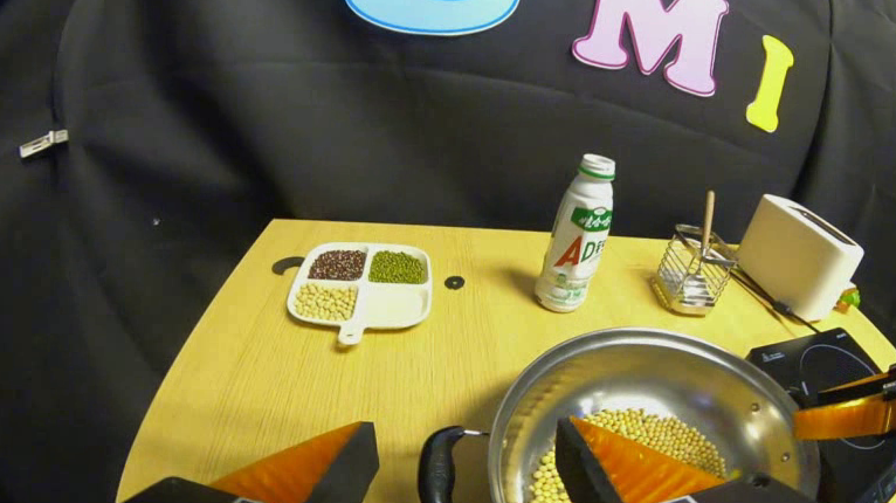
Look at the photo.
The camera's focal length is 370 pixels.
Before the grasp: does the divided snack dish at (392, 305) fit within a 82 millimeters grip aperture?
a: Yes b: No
b
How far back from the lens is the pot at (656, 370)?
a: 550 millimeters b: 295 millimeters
b
